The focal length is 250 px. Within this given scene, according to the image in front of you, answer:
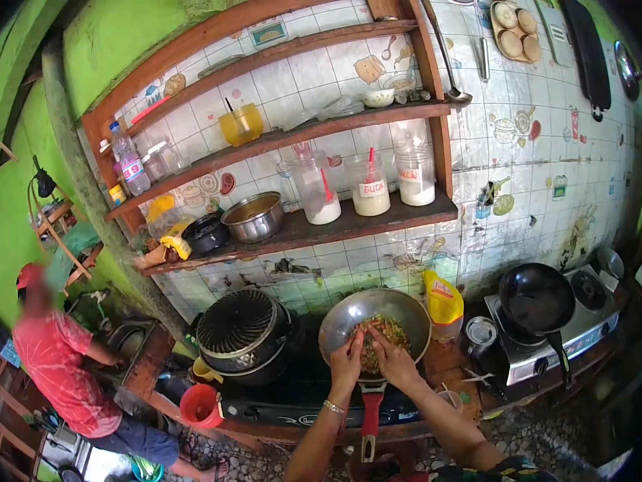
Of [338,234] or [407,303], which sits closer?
[338,234]

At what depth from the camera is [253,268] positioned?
871 mm

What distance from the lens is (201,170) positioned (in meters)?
0.516

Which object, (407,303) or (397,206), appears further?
(407,303)

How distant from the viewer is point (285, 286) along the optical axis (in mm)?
906

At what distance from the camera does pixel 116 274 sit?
841mm

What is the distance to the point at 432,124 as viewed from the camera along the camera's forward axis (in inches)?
20.80

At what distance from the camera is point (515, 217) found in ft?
2.182

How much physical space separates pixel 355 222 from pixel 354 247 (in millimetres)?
208

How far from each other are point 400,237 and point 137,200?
816 millimetres

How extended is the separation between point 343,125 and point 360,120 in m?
0.033

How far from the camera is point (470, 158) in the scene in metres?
0.583

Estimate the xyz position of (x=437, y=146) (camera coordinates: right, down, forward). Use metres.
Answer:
(0.295, -0.239, 0.539)

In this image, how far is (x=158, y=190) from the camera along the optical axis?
54.6 cm

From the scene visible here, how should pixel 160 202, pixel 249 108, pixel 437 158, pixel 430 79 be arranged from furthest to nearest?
pixel 160 202, pixel 437 158, pixel 249 108, pixel 430 79

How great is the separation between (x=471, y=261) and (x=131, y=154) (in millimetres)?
1169

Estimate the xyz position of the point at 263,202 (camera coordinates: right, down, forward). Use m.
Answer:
(-0.162, -0.110, 0.679)

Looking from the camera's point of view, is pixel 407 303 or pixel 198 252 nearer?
pixel 198 252

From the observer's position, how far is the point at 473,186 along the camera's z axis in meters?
0.628

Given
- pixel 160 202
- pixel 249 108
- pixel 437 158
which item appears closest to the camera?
pixel 249 108

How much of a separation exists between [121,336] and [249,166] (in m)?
1.331

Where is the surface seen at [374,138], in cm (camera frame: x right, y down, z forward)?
(13.9, -26.7, 59.1)

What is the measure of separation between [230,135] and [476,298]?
1.058m
